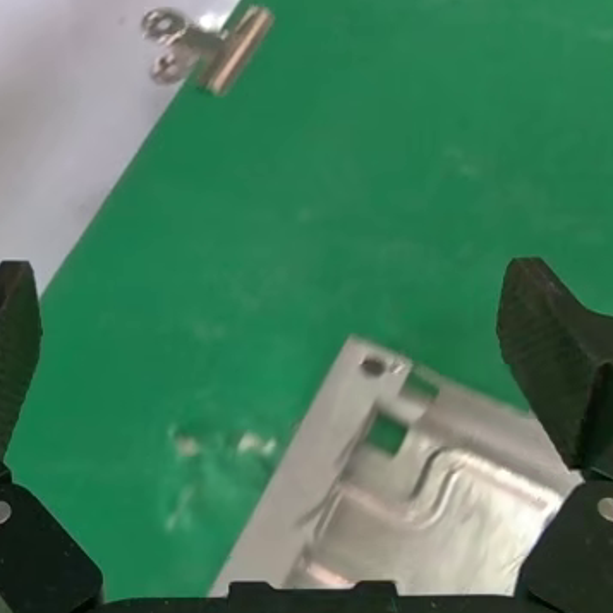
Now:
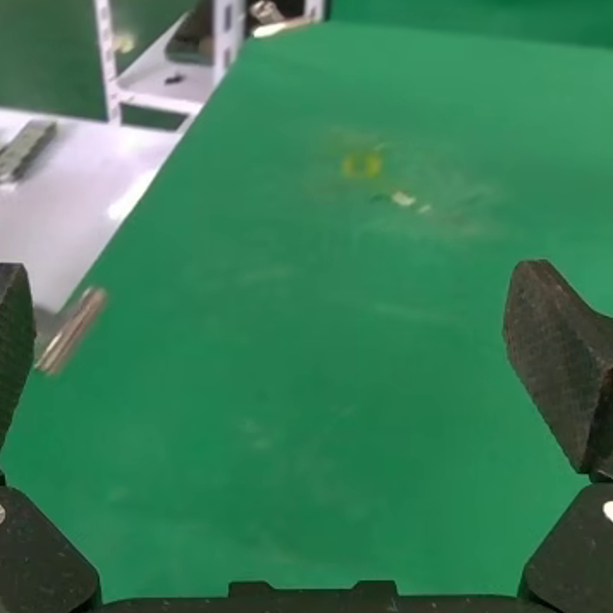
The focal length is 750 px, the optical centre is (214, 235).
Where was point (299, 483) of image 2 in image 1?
[520, 210]
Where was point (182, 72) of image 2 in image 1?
out of view
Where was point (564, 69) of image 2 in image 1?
out of view
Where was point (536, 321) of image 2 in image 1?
on the gripper
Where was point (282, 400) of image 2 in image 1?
[489, 127]
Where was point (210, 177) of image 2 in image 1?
out of view
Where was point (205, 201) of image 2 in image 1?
out of view
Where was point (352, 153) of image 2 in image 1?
out of view
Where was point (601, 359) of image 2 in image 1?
on the gripper
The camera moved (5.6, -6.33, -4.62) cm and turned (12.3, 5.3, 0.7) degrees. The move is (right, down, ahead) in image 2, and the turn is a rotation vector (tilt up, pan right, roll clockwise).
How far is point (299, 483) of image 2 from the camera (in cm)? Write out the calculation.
Match in image 1: (520, 210)
Lens distortion: small
Corrected for the turn = (520, 210) rotated by (-12.3, -5.3, -0.7) degrees = (446, 367)
Shift in x = 446 − 299 = 147 px
Pixels from centre = 446 − 214 = 232 px
Depth = (focal length × move right − pixels from centre × move ahead) ÷ shift = (750 × 5.6 − 232 × (-4.62)) ÷ 147 = (4200 − (-1071.84)) ÷ 147 = 5271.84 ÷ 147 = 35.9 cm
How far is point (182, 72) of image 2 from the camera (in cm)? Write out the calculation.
Match in image 1: out of view, so can't triangulate
Depth ≈ 136.9 cm
